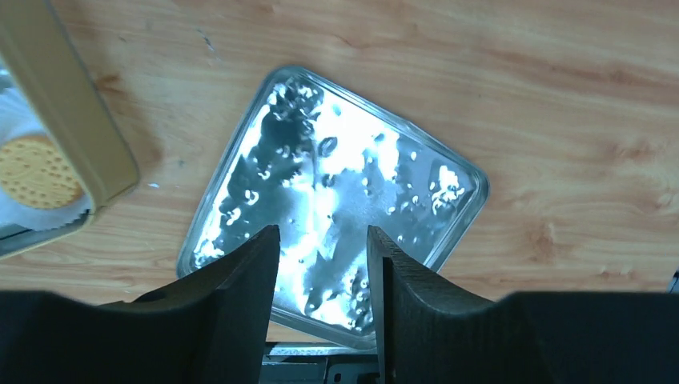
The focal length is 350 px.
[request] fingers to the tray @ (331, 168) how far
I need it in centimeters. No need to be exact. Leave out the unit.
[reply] 11
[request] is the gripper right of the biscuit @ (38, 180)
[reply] Yep.
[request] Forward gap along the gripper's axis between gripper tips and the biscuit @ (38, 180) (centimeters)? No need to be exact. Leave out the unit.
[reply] 6
